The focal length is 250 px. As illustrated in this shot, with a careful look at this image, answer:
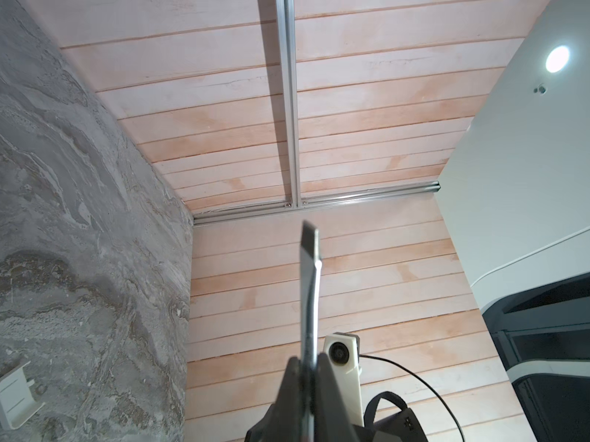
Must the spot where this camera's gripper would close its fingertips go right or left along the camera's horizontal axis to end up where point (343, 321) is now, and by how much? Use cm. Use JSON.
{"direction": "right", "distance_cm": 15.4}

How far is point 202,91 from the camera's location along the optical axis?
21.90 inches

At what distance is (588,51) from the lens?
102.7 centimetres

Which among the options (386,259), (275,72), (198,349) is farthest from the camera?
(386,259)

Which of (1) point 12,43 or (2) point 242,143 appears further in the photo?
(2) point 242,143

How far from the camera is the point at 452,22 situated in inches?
19.82

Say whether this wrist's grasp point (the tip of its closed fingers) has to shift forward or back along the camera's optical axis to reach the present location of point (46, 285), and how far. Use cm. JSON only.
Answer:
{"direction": "forward", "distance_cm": 24.9}

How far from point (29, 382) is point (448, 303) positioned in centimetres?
96.7

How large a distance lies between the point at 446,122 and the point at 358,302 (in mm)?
589

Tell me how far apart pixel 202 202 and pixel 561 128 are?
1.724 m

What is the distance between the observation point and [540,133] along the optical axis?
125.1 centimetres

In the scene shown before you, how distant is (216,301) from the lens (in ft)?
2.716

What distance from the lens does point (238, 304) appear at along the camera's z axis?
2.700 ft

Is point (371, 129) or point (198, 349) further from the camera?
point (198, 349)

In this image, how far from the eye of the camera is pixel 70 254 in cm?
38.4

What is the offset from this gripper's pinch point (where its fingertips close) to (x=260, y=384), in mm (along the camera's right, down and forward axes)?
(-105, 400, 634)

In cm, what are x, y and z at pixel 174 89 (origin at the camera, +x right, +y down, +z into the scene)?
(-25.3, -25.8, 54.4)

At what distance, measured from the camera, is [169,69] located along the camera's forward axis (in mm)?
508

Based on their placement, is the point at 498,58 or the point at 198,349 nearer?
the point at 498,58

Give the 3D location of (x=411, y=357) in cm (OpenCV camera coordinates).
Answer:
(36.1, 39.8, 74.0)

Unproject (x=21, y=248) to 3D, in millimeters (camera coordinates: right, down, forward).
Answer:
(-334, 32, 319)

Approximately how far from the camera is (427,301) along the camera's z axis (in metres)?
0.804

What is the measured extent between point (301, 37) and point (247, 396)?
854mm

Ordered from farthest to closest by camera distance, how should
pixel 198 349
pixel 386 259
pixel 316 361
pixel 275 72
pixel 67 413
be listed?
1. pixel 386 259
2. pixel 198 349
3. pixel 275 72
4. pixel 67 413
5. pixel 316 361

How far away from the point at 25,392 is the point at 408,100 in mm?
851

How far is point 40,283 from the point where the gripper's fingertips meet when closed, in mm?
411

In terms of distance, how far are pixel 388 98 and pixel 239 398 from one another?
874 millimetres
